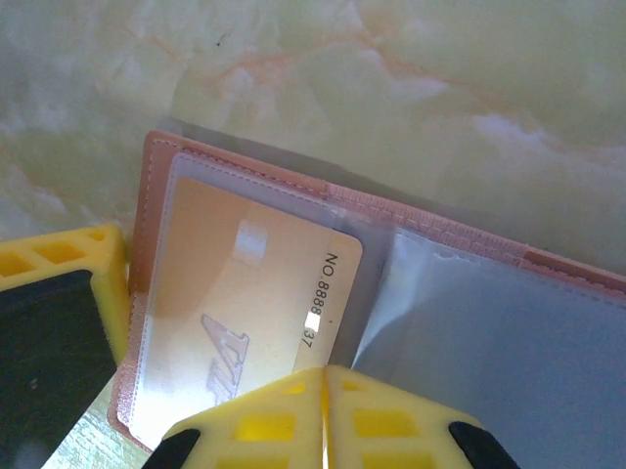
farther one between the spot at 522,250 and the gold credit card at pixel 245,293: The gold credit card at pixel 245,293
camera range gap the spot at 160,34 over the spot at 506,265: 0.031 metres
range the spot at 392,306 to the gold credit card at pixel 245,293: 0.038 metres
lens-to-spot at 414,265 distance: 0.082 metres
the card holder at pixel 156,186 depth from viewpoint: 0.109 metres
sensor-to-spot at 157,324 distance: 0.115 metres
estimated depth of the spot at 392,306: 0.086 metres
